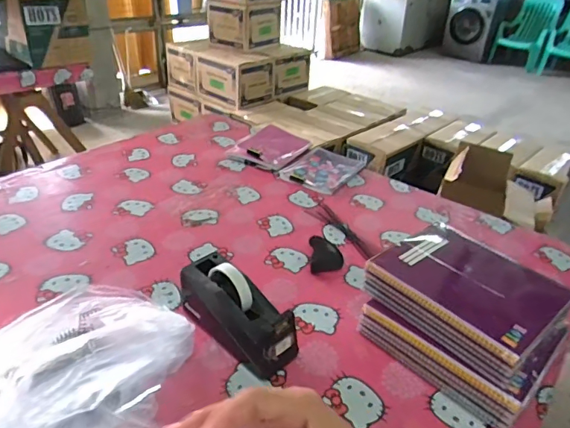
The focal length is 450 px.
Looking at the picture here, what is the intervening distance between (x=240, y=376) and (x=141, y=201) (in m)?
0.546

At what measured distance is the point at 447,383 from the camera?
65.3 centimetres

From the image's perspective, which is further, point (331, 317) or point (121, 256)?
point (121, 256)

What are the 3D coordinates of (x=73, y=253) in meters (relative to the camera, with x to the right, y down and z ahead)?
(-0.413, 0.078, 0.885)

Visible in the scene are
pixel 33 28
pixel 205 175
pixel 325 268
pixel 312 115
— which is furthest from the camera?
pixel 312 115

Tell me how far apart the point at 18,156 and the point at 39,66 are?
1.546 ft

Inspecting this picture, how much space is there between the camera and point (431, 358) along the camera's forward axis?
661 mm

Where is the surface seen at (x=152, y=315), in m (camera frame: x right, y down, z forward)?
(-0.197, 0.151, 0.674)

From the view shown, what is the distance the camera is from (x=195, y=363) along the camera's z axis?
694 millimetres

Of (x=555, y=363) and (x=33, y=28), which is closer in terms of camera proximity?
(x=555, y=363)

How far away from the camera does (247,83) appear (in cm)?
280.0

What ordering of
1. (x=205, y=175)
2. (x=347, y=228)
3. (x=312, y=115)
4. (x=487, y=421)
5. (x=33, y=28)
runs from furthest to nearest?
1. (x=312, y=115)
2. (x=33, y=28)
3. (x=205, y=175)
4. (x=347, y=228)
5. (x=487, y=421)

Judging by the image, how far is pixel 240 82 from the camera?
9.062 ft

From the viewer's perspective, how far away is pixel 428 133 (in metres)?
2.640

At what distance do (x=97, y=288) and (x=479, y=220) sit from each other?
0.849 m

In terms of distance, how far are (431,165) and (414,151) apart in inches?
4.90

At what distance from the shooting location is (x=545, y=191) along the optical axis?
221.8cm

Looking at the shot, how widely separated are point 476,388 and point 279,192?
2.164 ft

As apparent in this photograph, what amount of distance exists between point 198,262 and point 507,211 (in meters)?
1.634

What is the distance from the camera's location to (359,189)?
1.184 metres

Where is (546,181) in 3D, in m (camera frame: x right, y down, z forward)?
(1.331, -0.165, 2.309)

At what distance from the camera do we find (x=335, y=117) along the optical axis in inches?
113.14

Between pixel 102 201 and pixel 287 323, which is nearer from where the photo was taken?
pixel 287 323
